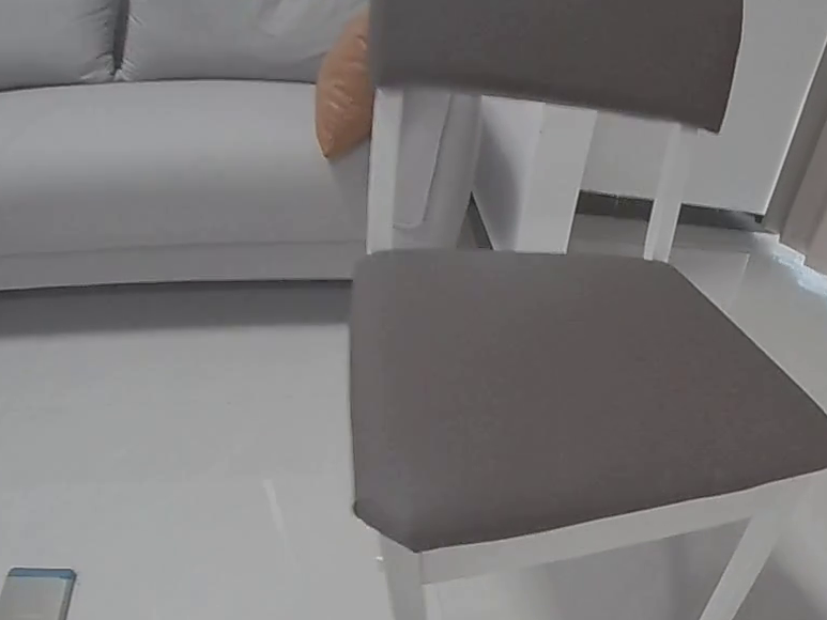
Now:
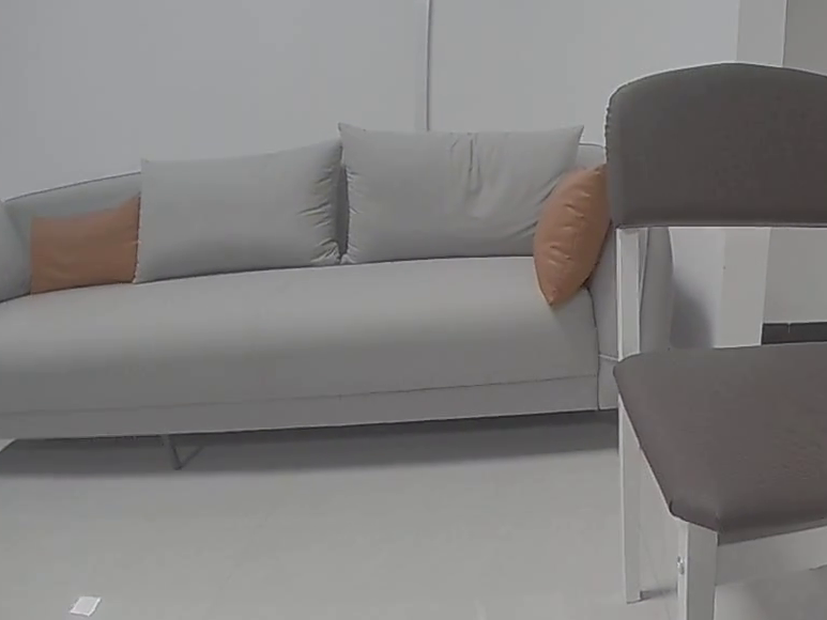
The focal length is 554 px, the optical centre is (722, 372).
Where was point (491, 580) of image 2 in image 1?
[240, 483]
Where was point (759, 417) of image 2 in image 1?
[498, 372]
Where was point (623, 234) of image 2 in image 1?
[382, 95]
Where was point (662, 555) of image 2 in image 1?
hidden
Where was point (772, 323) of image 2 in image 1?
[590, 191]
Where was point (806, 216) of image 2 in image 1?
[619, 105]
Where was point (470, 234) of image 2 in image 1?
[260, 55]
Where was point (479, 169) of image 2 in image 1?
out of view
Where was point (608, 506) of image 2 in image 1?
hidden
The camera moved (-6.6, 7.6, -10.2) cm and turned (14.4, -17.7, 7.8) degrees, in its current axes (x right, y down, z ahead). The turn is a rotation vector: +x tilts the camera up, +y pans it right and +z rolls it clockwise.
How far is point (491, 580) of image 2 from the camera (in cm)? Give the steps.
Match in image 1: (240, 483)
Lens distortion: too large to triangulate
Depth by eye ≈ 87.8 cm
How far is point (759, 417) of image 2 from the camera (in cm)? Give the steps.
Match in image 1: (498, 372)
Lens distortion: too large to triangulate
Depth by eye ≈ 51.6 cm
